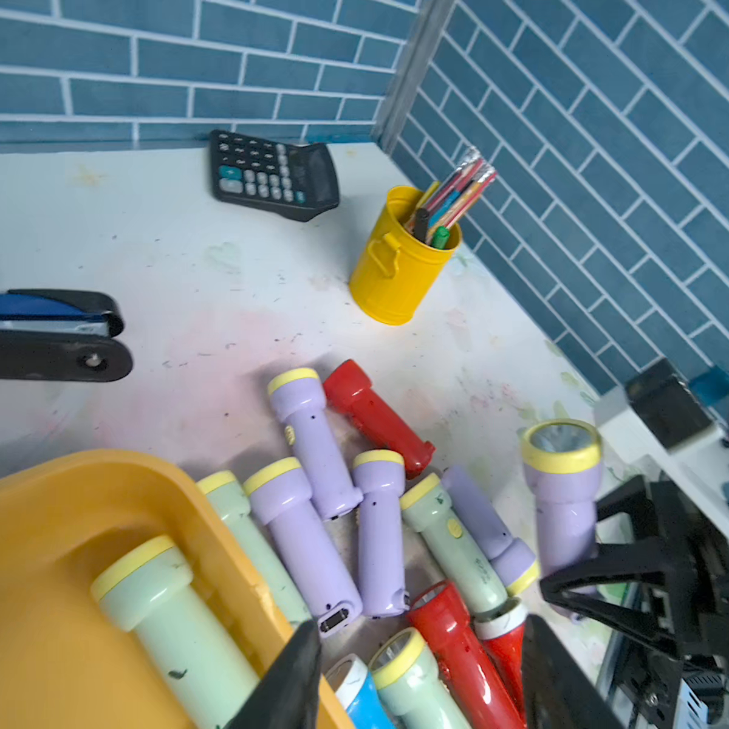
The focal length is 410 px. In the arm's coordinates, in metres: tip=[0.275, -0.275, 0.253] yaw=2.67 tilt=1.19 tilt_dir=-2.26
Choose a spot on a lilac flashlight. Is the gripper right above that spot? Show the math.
Lilac flashlight: pixel (560, 498)
Going straight down, the gripper lands at: (242, 693)
Error right in the image ≈ 0.141 m
Error up in the image ≈ 0.089 m
Image right, in the arm's axes = (cos(yaw), sin(yaw)) = (cos(2.67), sin(2.67)) = (-0.891, 0.454)
Image up, in the arm's axes = (-sin(yaw), cos(yaw)) = (-0.454, -0.891)
Move = error right × image right + error up × image up = 0.141 × (-0.891, 0.454) + 0.089 × (-0.454, -0.891) = (-0.166, -0.015) m
Goal = tip + move = (0.275, -0.275) + (-0.166, -0.015) = (0.109, -0.290) m
Distance to move = √((-0.166)² + (-0.015)²) = 0.167 m
Lined up (within 0.02 m)? 0.167 ≥ 0.02, so no
